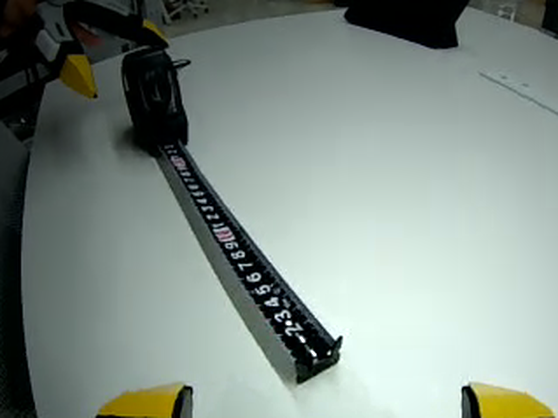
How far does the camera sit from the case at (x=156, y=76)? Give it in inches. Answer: 11.6 inches
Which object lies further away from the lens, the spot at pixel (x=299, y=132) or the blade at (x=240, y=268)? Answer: the spot at pixel (x=299, y=132)
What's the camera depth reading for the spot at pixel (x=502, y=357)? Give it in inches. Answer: 6.3 inches
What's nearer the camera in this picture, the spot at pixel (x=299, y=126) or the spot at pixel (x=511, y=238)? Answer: the spot at pixel (x=511, y=238)
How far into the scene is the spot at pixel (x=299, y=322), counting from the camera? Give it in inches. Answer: 6.8 inches
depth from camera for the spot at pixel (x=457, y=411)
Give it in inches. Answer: 5.6 inches
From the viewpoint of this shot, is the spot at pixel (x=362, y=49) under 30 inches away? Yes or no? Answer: yes
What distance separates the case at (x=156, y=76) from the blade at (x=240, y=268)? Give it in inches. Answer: 7.6 inches
